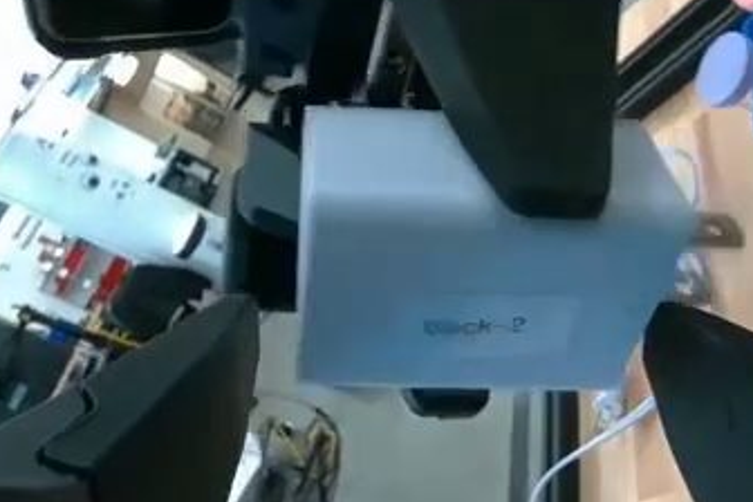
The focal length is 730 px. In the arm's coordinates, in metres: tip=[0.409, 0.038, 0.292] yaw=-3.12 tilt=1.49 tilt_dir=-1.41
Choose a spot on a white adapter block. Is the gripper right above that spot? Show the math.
White adapter block: at (460, 294)
Going straight down, the gripper lands at: (461, 323)
Offset right in the image ≈ 0.007 m
Offset up in the image ≈ -0.004 m
Image right, in the arm's axes = (cos(yaw), sin(yaw)) = (cos(-3.12), sin(-3.12)) = (-1.000, -0.022)
Image up, in the arm's axes = (-sin(yaw), cos(yaw)) = (0.022, -1.000)
Move = offset right · image right + offset up · image up = 0.007 · (-1.000, -0.022) + (-0.004) · (0.022, -1.000) = (-0.007, 0.004) m
Goal = tip + move = (0.409, 0.038) + (-0.007, 0.004) = (0.402, 0.042) m
Length of the move = √((-0.007)² + 0.004²) = 0.008 m
Lined up (within 0.02 m)? 0.008 < 0.02, so yes
